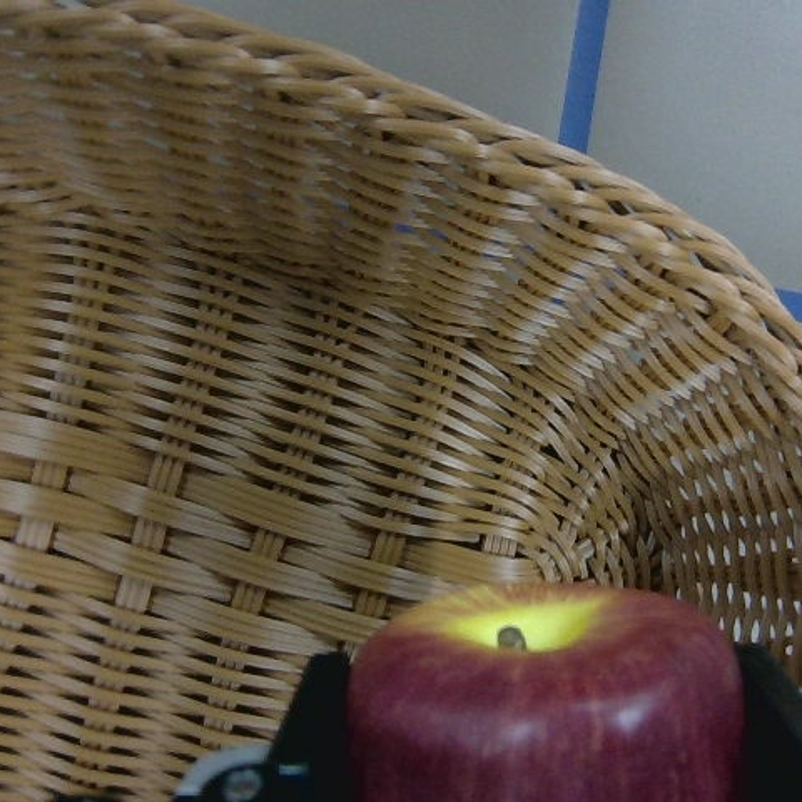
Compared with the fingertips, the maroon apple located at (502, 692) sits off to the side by 0.8 centimetres left.
